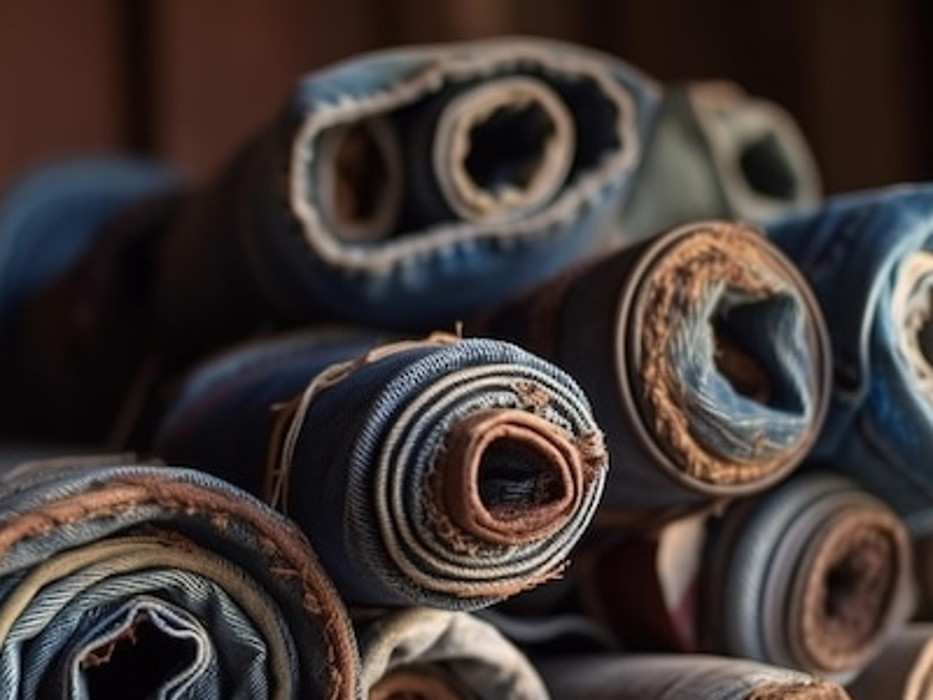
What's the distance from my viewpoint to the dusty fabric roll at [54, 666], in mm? 830 mm.
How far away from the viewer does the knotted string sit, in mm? 884 mm.
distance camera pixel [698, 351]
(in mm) 918 mm.
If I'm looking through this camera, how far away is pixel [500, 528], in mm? 823 mm.
